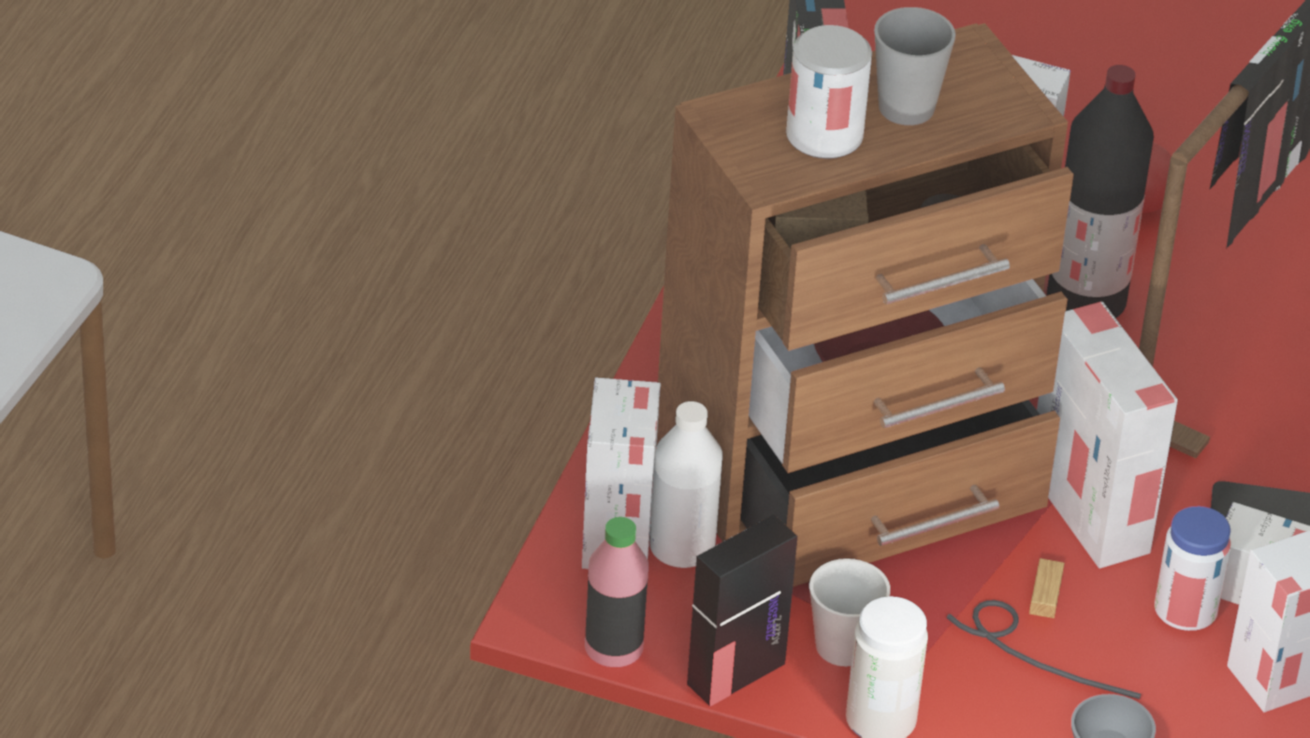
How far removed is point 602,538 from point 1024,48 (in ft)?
3.28

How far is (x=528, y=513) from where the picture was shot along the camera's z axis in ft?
17.73

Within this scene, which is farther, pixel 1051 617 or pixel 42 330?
pixel 42 330

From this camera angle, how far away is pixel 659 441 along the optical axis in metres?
4.39

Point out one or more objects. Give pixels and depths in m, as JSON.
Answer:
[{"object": "cup", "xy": [842, 605], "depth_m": 4.202}]

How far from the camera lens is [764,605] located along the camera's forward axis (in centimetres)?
408.9

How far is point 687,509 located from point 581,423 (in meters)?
1.32

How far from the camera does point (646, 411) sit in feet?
13.71

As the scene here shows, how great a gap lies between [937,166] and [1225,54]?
961mm

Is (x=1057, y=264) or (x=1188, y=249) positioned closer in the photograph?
(x=1057, y=264)

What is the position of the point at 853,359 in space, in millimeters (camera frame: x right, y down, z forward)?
(192, -9, 4084)

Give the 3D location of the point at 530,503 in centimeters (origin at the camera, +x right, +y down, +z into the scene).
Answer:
(-16.0, 17.2, 541.6)

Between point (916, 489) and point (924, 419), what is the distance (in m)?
0.08

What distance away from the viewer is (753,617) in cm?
408.9

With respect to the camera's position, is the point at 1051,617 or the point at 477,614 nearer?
the point at 1051,617

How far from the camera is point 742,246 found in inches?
158.98

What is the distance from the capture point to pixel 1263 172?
174.62 inches

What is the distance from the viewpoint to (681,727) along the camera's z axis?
16.877ft
